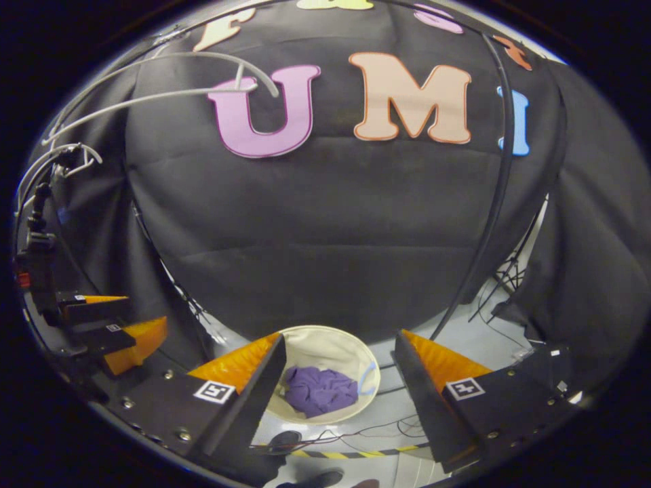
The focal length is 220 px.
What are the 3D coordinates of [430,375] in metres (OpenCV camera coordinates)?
(0.052, 0.076, 0.080)

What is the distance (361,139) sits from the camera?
47.3 cm

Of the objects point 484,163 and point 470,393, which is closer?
point 470,393

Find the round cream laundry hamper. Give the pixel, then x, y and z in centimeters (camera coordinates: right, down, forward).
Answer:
[327, 348], at (0.3, 39.0, 63.5)

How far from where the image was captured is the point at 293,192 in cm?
55.7

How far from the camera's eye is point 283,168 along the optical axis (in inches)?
20.55

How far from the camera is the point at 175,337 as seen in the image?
2.028 feet

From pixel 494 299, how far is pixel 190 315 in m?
1.826

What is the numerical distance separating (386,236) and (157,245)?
2.437 ft

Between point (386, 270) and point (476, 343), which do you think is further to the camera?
point (476, 343)

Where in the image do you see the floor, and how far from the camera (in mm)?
(472,338), 977 mm

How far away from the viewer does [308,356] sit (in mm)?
686

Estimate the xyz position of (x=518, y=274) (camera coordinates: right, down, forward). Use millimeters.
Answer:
(1201, 206, 937)

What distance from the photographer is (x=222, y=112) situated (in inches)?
16.90

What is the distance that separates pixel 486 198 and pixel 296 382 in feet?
3.173

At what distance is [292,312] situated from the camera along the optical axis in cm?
80.2

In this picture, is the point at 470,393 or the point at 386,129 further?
the point at 386,129

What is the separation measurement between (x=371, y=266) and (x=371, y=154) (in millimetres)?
392

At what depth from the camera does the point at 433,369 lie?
0.086m
